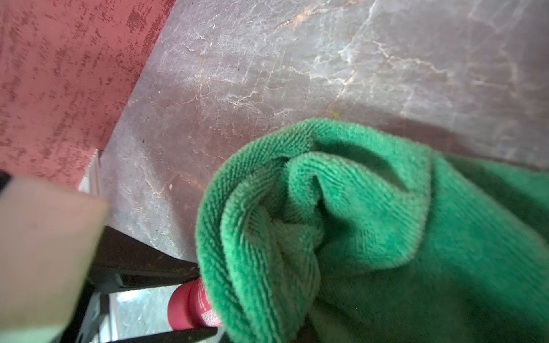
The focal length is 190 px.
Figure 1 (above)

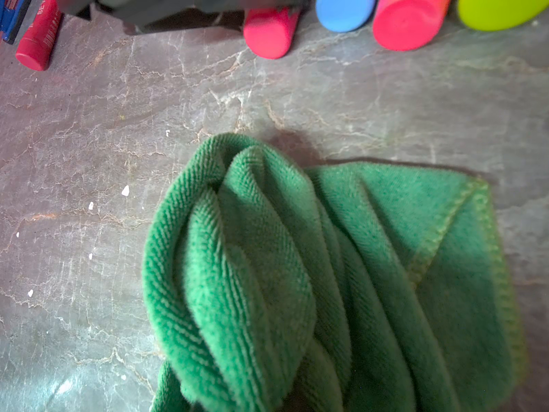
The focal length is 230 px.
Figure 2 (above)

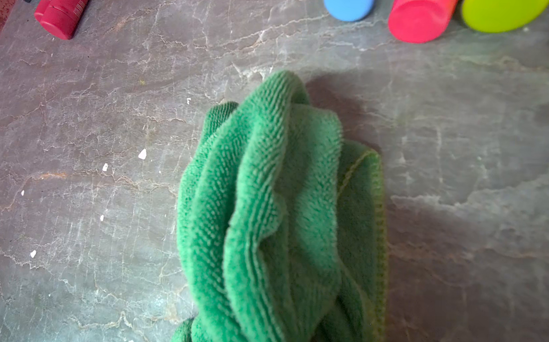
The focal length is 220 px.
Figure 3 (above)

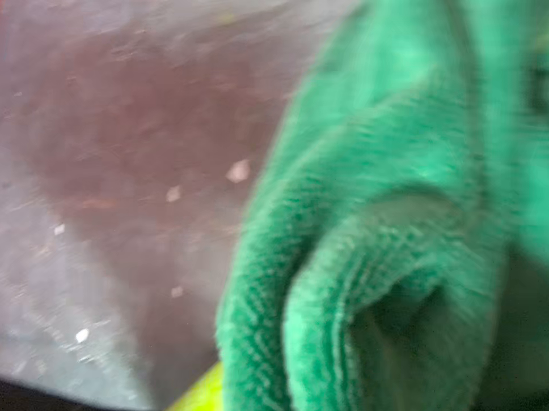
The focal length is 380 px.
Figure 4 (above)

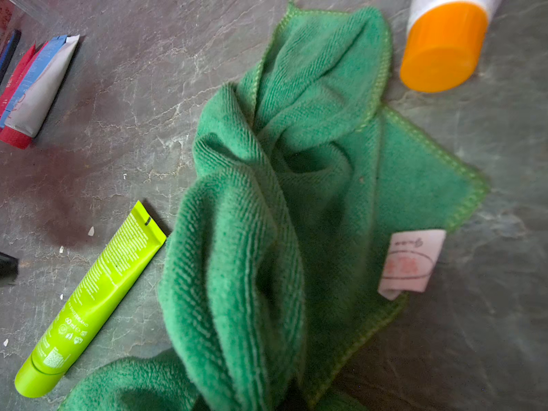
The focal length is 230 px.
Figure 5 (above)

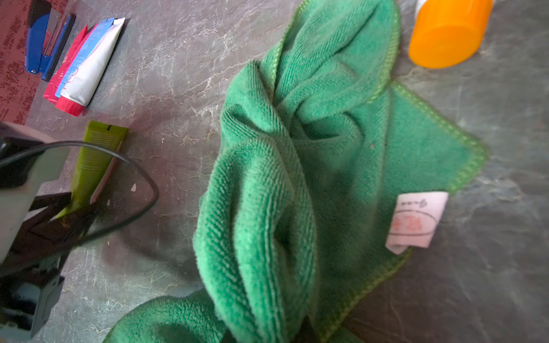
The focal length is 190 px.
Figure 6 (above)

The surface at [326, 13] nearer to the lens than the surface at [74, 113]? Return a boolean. True
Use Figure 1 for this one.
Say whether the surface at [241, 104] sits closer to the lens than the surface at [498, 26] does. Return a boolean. False
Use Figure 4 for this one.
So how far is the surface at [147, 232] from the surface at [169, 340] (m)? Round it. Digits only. 0.05
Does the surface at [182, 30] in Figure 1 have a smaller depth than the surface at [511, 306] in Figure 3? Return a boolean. False
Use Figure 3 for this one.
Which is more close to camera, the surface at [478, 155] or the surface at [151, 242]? surface at [478, 155]
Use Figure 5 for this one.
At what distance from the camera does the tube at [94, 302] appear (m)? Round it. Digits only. 0.16
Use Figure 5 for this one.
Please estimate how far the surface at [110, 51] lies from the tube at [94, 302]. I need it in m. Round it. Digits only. 0.26
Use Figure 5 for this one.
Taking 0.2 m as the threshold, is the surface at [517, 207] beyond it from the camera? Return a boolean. False
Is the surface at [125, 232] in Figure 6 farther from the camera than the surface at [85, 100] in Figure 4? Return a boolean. False
